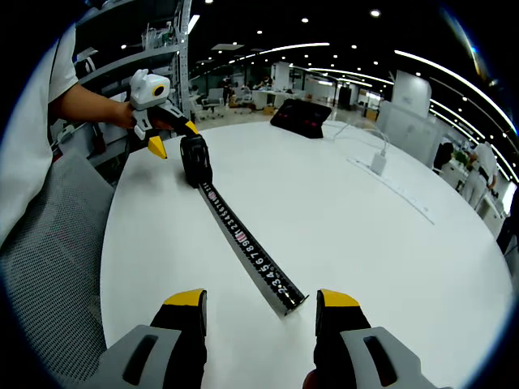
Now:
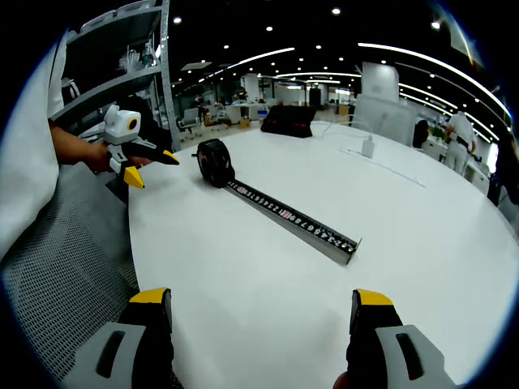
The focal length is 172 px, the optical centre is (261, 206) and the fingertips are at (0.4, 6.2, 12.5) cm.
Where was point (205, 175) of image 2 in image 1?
[185, 171]
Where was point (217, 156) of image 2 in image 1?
[193, 155]
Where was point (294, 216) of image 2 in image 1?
[248, 241]
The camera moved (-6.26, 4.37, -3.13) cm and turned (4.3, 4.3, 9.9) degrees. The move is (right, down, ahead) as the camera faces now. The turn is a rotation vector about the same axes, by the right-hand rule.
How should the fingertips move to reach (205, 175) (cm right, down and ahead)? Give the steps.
Same point in image 1: (185, 171)
Lens distortion: too large to triangulate
Depth ≈ 33.2 cm
Right of the camera ≈ -11.2 cm
Down from the camera ≈ -6.3 cm
Offset = (right, down, depth) − fingertips = (-11.2, -6.3, 33.2) − (0.4, 6.2, 12.5) = (-11.6, -12.5, 20.7) cm
Would closing now pinch that exact spot? no
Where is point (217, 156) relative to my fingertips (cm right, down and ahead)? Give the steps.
Same point in image 1: (193, 155)
Lens distortion: too large to triangulate
Depth ≈ 29.0 cm
Right of the camera ≈ -7.7 cm
Down from the camera ≈ -9.0 cm
Offset = (right, down, depth) − fingertips = (-7.7, -9.0, 29.0) − (0.4, 6.2, 12.5) = (-8.1, -15.2, 16.5) cm
Would closing now pinch that exact spot? no
